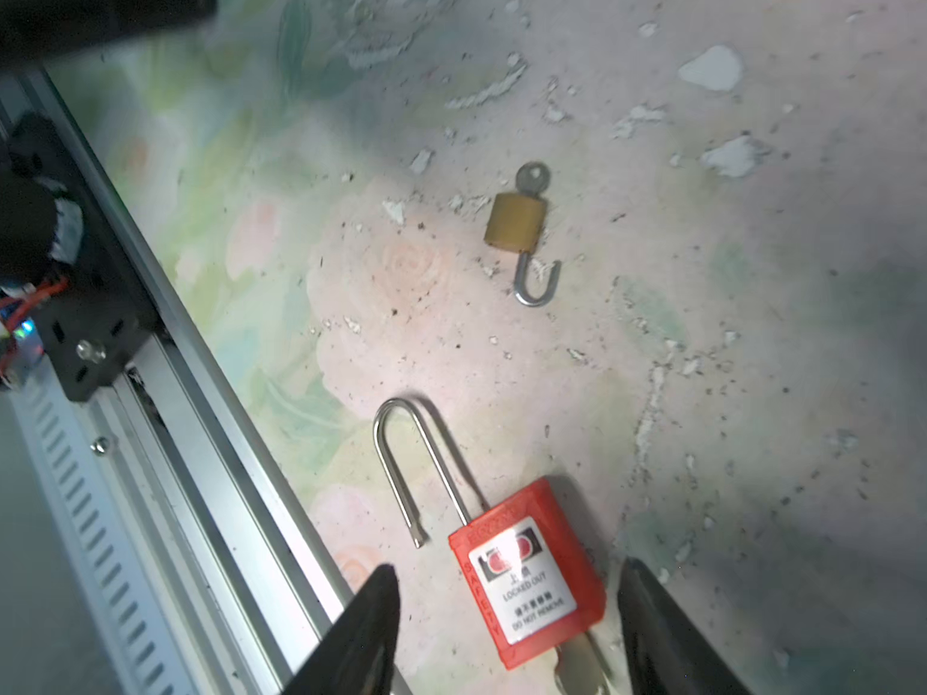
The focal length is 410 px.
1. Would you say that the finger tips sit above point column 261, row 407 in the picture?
No.
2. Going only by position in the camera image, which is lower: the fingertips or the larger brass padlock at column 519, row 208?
The fingertips.
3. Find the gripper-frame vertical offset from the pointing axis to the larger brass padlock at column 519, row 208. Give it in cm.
Up 6.2 cm.
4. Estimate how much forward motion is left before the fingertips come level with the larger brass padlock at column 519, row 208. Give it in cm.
10.9 cm.
